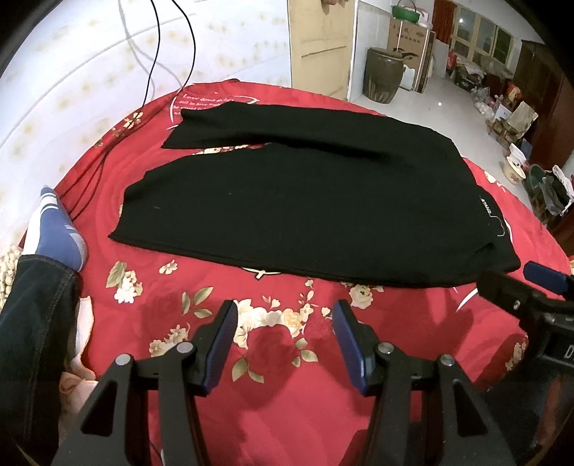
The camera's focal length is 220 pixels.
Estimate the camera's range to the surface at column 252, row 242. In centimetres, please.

24.1 centimetres.

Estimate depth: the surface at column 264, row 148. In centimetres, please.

30.8 centimetres.

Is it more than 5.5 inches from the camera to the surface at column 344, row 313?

No.

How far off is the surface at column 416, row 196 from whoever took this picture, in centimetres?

25.2 centimetres.

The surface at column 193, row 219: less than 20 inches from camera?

Yes.

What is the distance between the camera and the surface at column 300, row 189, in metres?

0.267 metres.

